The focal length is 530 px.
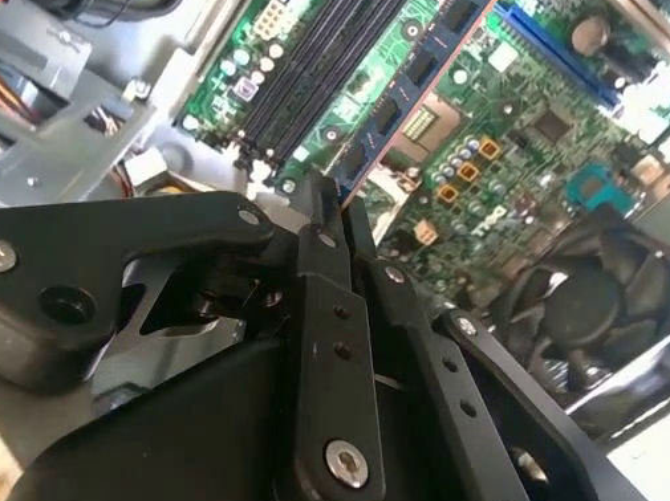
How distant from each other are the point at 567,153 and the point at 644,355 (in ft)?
0.476

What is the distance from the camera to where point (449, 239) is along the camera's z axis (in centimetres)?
35.7

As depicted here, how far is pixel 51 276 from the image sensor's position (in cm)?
6.9

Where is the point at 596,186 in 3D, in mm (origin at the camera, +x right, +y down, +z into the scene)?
(158, -39, 322)

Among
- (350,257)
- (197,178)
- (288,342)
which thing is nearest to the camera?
(288,342)

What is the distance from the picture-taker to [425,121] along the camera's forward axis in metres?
0.312

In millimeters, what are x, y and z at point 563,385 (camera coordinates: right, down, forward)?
(108, 63, 256)

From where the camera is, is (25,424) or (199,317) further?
(199,317)

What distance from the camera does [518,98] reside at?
308mm

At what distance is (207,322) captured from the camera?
4.12 inches

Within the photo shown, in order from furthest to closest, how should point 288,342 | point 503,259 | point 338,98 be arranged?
point 503,259 → point 338,98 → point 288,342

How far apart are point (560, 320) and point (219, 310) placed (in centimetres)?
22.2

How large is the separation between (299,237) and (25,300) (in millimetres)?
64

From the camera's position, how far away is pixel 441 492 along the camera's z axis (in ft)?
0.238

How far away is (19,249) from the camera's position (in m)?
0.070

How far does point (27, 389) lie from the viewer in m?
0.065

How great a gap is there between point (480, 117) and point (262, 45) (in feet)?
0.444

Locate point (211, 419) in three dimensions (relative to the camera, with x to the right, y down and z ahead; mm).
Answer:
(-16, 22, 69)

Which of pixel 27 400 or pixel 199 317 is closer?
pixel 27 400

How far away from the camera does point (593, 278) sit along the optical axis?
0.894 feet

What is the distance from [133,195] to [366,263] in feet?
0.670

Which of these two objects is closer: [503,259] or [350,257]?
[350,257]

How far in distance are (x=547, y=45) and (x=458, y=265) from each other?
0.152 meters
